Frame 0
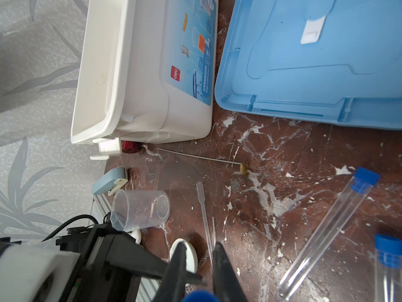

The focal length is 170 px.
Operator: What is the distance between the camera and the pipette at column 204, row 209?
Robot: Around 28.9 cm
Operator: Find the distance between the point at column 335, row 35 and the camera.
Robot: Around 18.7 cm
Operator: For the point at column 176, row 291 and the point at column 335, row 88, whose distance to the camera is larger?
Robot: The point at column 335, row 88
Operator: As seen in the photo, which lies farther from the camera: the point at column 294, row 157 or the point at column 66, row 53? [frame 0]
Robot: The point at column 66, row 53
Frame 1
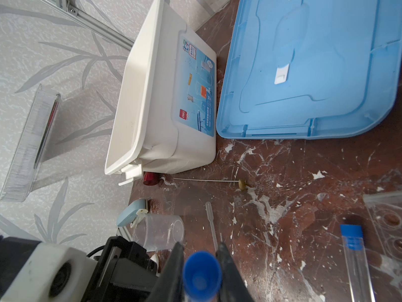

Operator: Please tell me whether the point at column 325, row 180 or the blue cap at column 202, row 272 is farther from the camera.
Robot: The point at column 325, row 180
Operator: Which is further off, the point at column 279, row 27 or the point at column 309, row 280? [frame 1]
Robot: The point at column 279, row 27
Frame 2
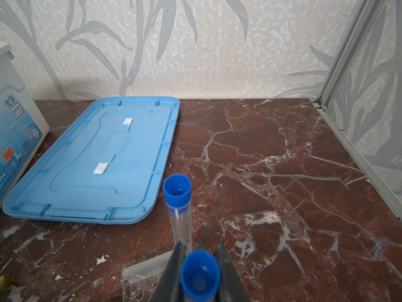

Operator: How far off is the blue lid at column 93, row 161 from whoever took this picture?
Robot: Around 32.8 cm
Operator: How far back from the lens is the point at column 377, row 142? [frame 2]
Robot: Around 36.0 cm
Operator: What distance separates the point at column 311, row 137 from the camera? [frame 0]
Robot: Around 19.6 cm
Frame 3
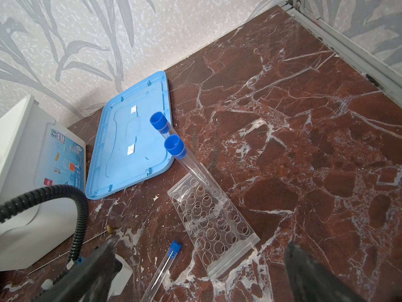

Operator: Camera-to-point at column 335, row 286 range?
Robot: Around 6.3 cm
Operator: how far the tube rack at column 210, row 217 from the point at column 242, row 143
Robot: Around 13.4 cm
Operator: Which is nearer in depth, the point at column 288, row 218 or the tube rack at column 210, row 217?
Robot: The point at column 288, row 218
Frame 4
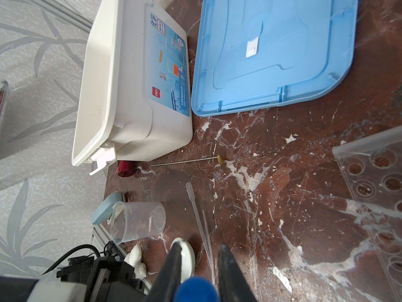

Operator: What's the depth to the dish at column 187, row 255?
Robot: Around 29.2 cm
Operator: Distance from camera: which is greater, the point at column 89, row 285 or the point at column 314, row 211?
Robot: The point at column 314, row 211
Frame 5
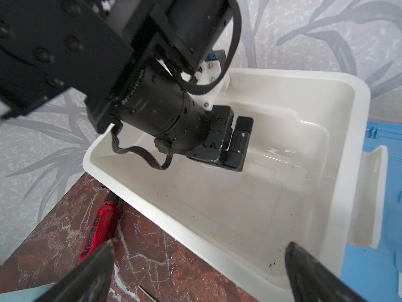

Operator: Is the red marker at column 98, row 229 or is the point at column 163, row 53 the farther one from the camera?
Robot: The red marker at column 98, row 229
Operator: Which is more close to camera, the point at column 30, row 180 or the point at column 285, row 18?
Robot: The point at column 285, row 18
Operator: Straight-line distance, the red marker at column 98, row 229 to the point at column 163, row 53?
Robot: Around 35.3 cm
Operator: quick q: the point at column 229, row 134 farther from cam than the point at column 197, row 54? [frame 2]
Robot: Nope
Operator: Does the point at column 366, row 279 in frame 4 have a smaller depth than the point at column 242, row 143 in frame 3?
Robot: Yep
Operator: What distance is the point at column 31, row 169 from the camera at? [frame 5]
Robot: Around 46.0 cm
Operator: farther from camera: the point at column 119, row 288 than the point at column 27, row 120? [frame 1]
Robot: Nope
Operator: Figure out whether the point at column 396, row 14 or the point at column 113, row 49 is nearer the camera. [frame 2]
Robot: The point at column 396, row 14
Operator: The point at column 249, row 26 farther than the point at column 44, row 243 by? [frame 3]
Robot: Around 13.0 cm
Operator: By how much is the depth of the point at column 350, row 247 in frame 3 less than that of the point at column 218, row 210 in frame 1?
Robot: 12.7 cm
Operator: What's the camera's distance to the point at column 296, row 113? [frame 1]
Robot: Around 23.9 cm
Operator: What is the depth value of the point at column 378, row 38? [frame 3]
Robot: Around 32.4 cm
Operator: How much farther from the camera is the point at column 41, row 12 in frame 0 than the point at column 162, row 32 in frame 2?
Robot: 8.3 cm
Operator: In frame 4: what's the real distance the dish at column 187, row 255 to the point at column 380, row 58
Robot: Around 34.5 cm
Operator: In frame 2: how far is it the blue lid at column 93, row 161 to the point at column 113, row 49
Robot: Around 31.1 cm
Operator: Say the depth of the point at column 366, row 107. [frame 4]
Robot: Around 17.5 cm
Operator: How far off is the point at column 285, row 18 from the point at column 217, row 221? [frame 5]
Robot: Around 38.0 cm
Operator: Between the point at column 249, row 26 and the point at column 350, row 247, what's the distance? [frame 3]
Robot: Around 50.6 cm
